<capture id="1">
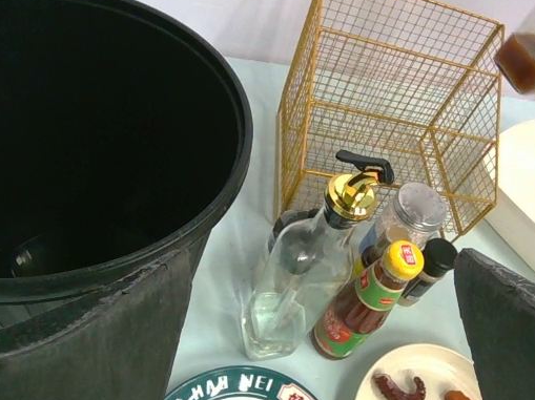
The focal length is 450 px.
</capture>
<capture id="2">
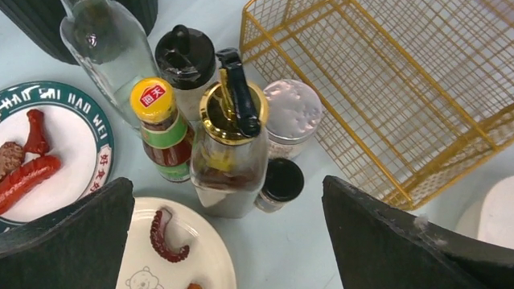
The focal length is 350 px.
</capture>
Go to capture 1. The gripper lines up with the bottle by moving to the right.
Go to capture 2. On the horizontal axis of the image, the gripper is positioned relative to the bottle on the right.
